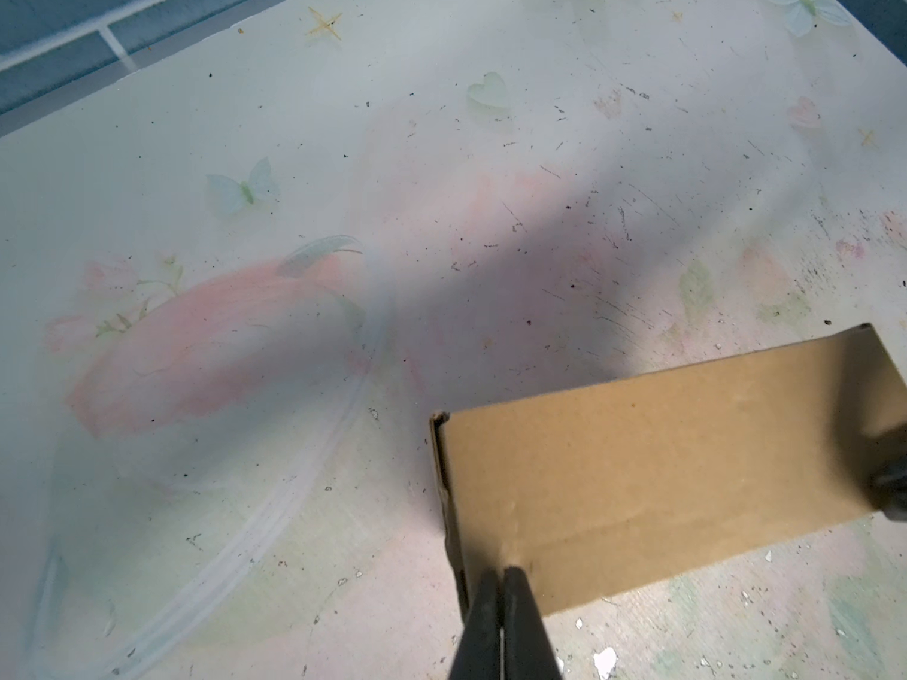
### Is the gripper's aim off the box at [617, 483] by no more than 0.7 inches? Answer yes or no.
no

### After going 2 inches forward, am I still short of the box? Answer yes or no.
no

